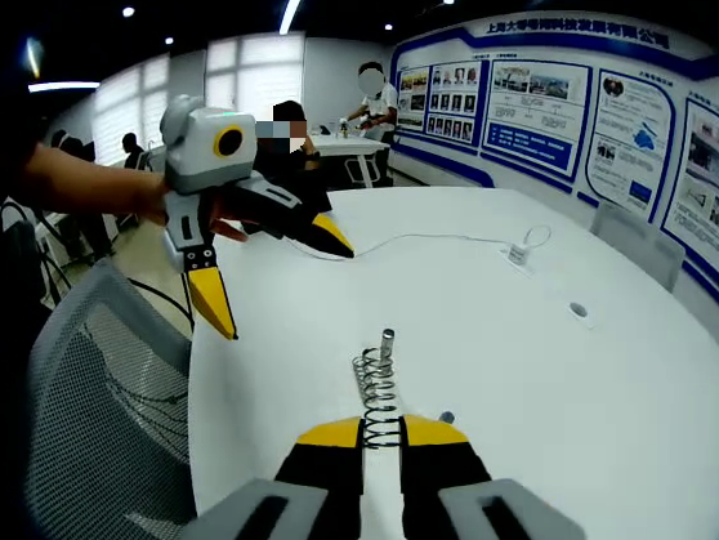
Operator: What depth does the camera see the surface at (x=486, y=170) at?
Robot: 2.57 m
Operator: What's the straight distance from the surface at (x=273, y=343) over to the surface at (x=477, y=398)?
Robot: 0.24 m
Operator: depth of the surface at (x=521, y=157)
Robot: 2.07 m
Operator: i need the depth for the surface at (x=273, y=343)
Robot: 0.31 m
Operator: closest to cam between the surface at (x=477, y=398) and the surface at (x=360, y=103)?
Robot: the surface at (x=477, y=398)
